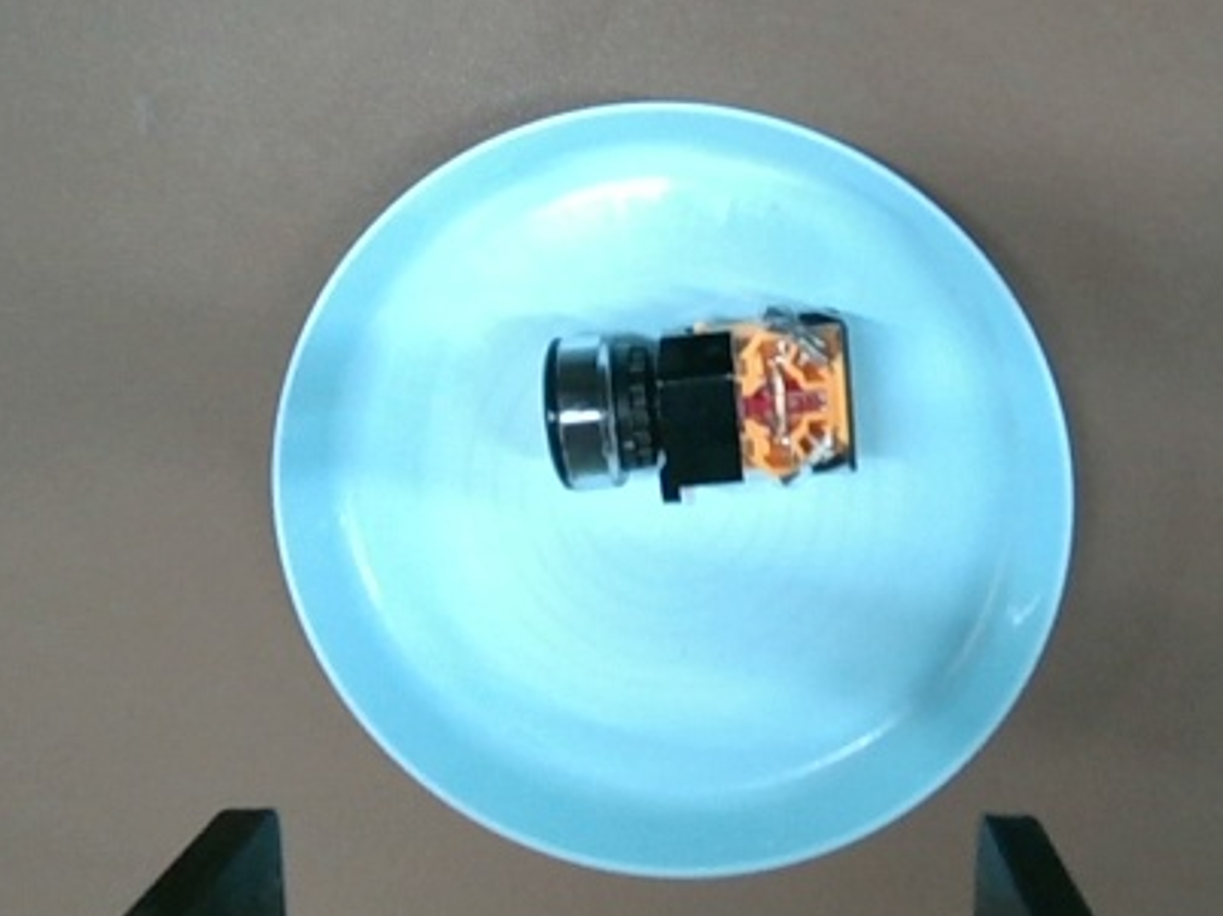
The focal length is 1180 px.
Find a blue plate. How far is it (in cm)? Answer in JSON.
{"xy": [725, 680], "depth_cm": 29.5}
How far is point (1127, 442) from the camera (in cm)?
27.6
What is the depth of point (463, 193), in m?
0.26
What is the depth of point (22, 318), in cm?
29.4
